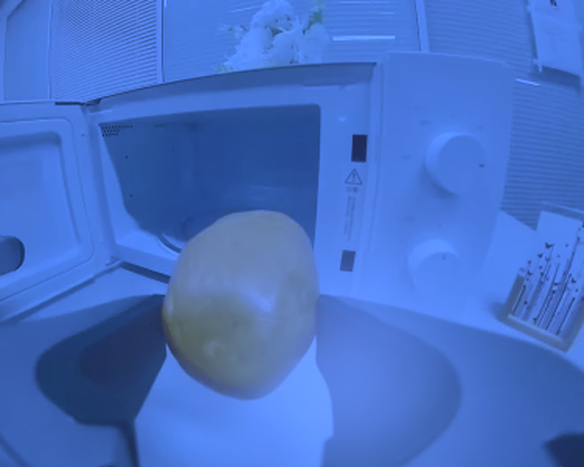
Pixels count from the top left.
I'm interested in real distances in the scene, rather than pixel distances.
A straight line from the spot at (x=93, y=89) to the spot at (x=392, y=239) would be 151.9 cm long.
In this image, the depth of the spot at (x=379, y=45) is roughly 65.4 cm.
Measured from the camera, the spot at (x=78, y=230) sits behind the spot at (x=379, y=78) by 8.3 cm.
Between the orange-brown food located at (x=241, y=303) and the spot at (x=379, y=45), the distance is 93.8 cm.
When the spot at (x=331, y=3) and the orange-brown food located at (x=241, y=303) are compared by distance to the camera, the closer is the orange-brown food located at (x=241, y=303).
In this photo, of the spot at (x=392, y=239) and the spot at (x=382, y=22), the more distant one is the spot at (x=382, y=22).
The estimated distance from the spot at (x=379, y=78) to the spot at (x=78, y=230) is 36.6 cm.
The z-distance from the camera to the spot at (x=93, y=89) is 82.6 cm.
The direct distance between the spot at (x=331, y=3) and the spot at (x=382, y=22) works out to 19.4 cm.
